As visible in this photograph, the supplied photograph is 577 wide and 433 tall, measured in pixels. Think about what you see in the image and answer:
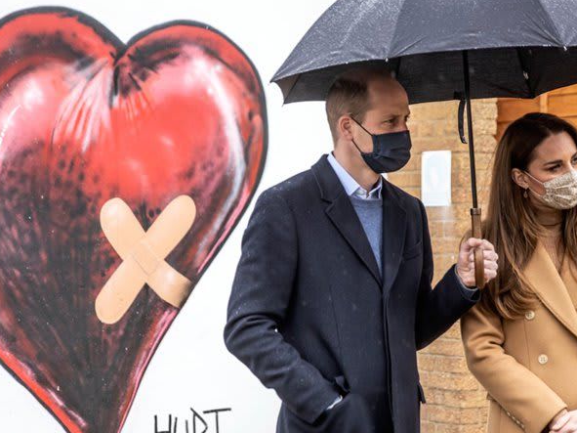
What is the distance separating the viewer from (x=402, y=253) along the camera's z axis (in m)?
3.86

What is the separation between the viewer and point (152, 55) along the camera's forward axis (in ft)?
22.2

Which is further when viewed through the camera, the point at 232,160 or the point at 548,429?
the point at 232,160

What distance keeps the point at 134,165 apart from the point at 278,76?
2.94 meters

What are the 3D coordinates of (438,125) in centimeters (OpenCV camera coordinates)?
(83, -50, 724)

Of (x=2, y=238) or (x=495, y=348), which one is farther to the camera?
(x=2, y=238)

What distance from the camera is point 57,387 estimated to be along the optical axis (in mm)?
6415

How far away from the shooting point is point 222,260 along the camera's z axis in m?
6.95

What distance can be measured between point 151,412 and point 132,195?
111 cm

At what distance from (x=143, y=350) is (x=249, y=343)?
3.13 meters

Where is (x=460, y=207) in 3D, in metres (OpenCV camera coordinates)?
(0.95, -0.05, 7.24)

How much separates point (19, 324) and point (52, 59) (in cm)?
130

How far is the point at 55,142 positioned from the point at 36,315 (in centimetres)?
85

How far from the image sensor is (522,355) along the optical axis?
159 inches

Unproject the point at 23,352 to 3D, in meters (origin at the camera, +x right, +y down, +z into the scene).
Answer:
(-1.27, 0.65, 6.32)

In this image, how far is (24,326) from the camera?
20.7 ft

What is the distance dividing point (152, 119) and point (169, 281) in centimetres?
84

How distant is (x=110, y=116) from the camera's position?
21.7 feet

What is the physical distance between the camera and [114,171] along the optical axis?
6.60m

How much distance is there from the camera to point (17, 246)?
6.30 m

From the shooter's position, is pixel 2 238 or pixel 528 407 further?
pixel 2 238
